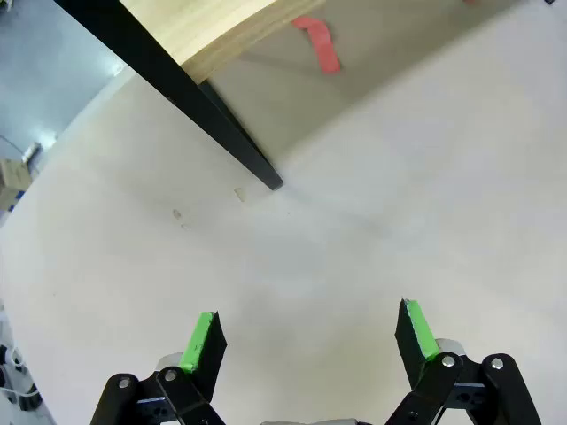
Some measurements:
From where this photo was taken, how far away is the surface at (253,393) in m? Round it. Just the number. 0.23
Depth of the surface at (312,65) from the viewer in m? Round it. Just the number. 0.26
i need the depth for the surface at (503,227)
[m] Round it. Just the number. 0.21
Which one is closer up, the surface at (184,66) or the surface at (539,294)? surface at (184,66)
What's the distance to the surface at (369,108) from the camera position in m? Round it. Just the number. 0.25
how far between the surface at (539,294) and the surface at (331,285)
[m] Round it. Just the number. 0.17
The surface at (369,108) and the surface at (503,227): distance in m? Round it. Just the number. 0.14
